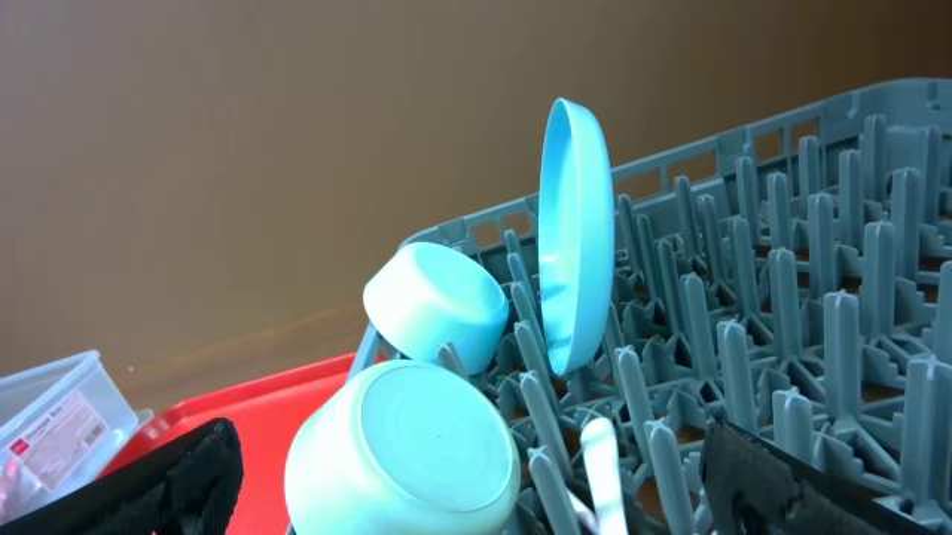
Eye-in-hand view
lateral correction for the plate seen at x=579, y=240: right
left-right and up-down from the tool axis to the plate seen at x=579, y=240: 2.2in to the right and 0.9in down
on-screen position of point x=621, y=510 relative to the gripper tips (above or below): below
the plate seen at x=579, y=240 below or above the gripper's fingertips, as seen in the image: above
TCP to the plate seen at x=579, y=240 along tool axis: 6.6in
